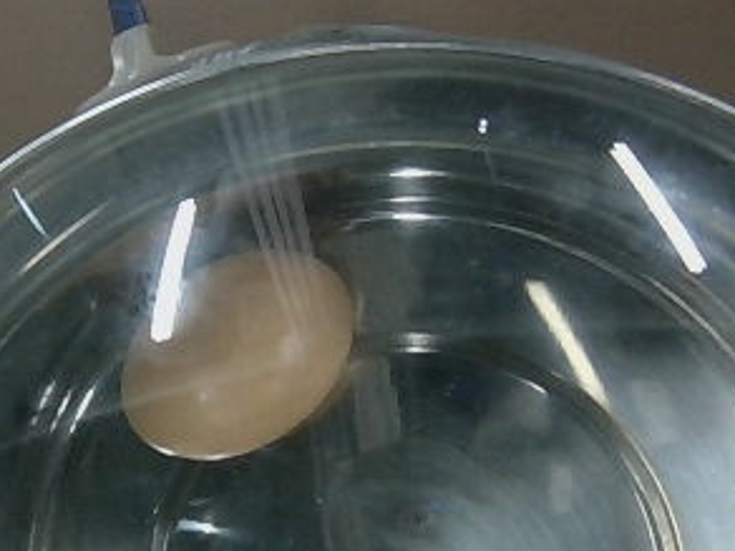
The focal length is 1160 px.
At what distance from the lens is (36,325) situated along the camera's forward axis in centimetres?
22.8

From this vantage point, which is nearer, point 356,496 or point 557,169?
point 557,169

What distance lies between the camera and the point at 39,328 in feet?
0.752

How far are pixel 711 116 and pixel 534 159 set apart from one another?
0.030 metres

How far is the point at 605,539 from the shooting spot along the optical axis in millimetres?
284

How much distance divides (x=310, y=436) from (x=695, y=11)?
15.3 cm

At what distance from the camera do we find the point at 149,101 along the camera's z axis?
205 millimetres

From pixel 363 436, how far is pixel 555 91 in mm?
114

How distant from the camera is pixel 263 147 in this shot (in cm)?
21.4

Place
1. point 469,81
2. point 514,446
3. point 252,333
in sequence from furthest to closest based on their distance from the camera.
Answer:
point 514,446 > point 252,333 > point 469,81

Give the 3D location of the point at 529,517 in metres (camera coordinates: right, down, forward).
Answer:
(0.040, 0.060, 0.287)

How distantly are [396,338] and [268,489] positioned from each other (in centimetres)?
5.3

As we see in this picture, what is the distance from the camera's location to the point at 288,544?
0.292 metres

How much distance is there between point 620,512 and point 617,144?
0.114 metres

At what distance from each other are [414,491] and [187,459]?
5.7 cm

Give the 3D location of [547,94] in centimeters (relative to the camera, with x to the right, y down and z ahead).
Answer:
(3.0, -3.0, 20.0)

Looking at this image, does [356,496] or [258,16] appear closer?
[356,496]

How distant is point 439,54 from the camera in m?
0.198

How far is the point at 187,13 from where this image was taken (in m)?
0.335

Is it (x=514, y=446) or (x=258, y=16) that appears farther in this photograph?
(x=258, y=16)

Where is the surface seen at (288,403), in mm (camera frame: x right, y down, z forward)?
(-18, 30, 268)

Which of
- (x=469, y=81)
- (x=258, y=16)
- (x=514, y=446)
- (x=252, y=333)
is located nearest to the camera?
(x=469, y=81)

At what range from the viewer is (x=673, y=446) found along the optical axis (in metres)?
0.269
